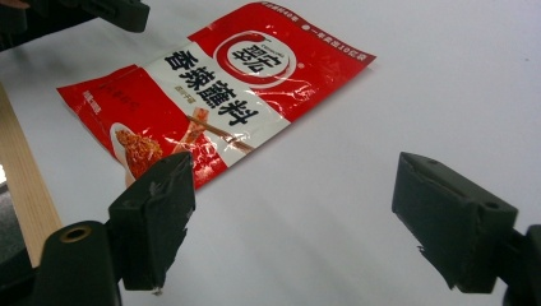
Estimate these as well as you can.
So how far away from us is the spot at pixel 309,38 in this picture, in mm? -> Maybe 264 mm.
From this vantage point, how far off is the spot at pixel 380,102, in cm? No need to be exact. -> 23 cm from the camera.
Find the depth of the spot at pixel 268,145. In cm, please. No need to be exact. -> Somewhere near 21 cm.
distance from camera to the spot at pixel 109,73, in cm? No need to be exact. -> Roughly 27 cm.
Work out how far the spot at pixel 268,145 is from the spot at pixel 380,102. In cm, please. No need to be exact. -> Somewhere around 10 cm.
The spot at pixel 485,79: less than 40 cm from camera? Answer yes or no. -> yes
